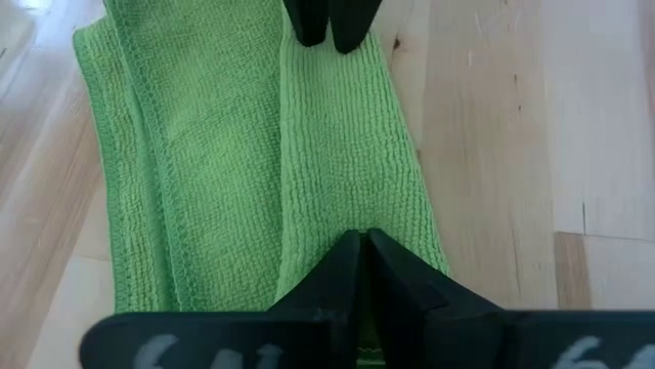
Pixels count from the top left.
the point at (x=66, y=320) or the point at (x=124, y=36) nearer camera: the point at (x=66, y=320)
the point at (x=306, y=340) or the point at (x=292, y=53) nearer camera: the point at (x=306, y=340)
est. distance the point at (x=124, y=36) to the point at (x=340, y=129): 10.5 cm
the point at (x=340, y=129) camera range: 10.9 cm
